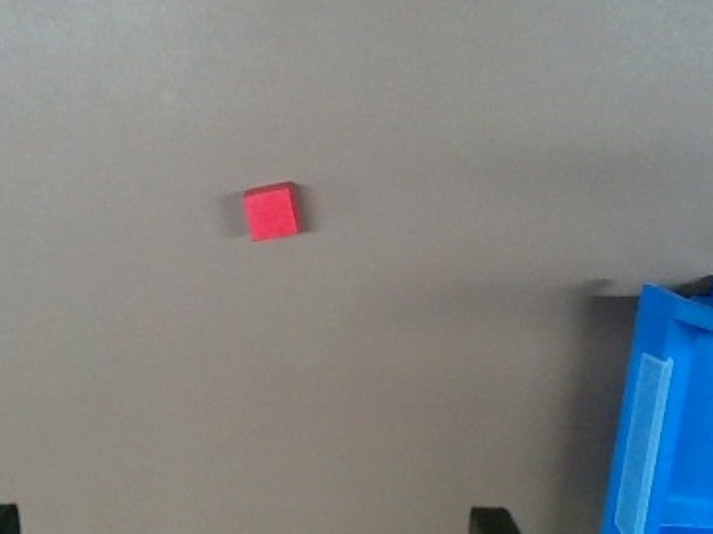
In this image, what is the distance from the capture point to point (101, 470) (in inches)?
24.12

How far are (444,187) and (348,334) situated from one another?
5.25 inches

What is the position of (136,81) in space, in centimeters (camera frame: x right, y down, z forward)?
(-16.0, -13.5, 54.0)

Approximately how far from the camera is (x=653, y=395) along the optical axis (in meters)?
0.556

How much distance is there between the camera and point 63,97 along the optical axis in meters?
0.541

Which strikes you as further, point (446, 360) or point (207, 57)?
point (446, 360)

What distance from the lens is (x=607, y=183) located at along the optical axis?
0.566 m

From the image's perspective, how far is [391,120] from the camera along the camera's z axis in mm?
551

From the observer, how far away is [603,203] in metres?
0.569

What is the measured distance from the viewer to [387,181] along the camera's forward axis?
56.2cm

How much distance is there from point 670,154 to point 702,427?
22.0 centimetres

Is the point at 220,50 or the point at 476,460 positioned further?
the point at 476,460

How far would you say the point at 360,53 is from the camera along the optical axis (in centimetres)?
54.0

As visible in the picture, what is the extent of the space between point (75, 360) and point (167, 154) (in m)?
0.183

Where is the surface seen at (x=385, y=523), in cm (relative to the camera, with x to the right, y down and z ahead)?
(2.3, 21.0, 62.7)

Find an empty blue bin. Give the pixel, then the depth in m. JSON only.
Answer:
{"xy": [637, 460], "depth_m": 0.577}

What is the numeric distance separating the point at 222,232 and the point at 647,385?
1.075 ft

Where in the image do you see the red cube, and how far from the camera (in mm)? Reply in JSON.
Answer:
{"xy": [272, 211], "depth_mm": 554}
